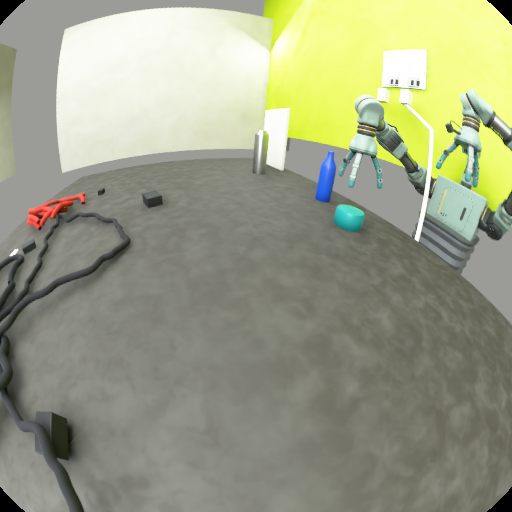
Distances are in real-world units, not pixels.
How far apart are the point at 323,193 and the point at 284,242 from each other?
1.454 ft

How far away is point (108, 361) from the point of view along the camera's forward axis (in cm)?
22.2

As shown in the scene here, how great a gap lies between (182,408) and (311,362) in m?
0.185

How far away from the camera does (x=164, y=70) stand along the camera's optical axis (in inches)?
65.65

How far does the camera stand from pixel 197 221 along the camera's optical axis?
607 mm

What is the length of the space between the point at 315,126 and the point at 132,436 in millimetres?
2180

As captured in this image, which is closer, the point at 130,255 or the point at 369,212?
the point at 130,255

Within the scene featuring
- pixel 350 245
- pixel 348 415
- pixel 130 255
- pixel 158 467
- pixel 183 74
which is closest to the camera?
pixel 158 467

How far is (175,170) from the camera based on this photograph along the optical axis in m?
1.259

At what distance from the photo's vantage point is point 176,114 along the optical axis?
2.088 metres

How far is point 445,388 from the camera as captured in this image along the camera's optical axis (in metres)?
0.191

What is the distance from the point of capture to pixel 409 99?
67.6cm

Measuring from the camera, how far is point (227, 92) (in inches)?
84.07

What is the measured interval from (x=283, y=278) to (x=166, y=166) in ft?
4.723

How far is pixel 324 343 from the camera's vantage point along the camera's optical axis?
0.291m

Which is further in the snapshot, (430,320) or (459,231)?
(459,231)

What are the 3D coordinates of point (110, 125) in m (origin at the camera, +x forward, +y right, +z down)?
(1.804, -1.840, -1.651)

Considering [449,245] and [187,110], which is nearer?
[449,245]

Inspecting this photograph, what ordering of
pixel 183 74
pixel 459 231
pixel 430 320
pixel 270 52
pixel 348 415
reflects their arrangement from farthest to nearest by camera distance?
pixel 270 52 > pixel 183 74 > pixel 459 231 > pixel 430 320 > pixel 348 415

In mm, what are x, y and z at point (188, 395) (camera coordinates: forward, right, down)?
(209, -84, 174)

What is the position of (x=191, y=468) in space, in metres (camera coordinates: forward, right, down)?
(0.131, -0.069, 0.229)

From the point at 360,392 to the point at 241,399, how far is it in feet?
0.534

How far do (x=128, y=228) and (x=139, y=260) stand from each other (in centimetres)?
19.7
